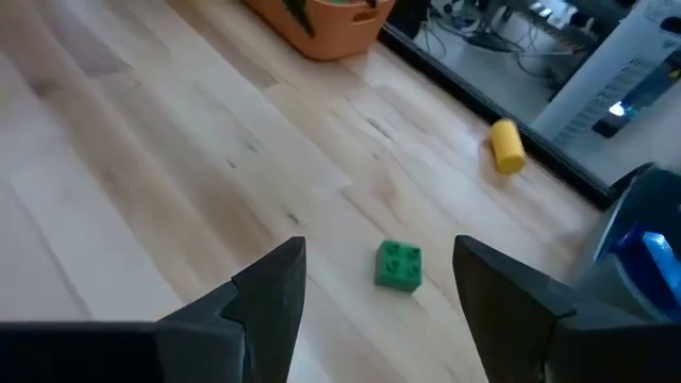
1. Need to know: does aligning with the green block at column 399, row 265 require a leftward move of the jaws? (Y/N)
N.
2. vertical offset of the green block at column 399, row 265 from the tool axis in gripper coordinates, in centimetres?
Down 8.7 cm.
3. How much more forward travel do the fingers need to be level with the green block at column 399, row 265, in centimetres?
12.9 cm.
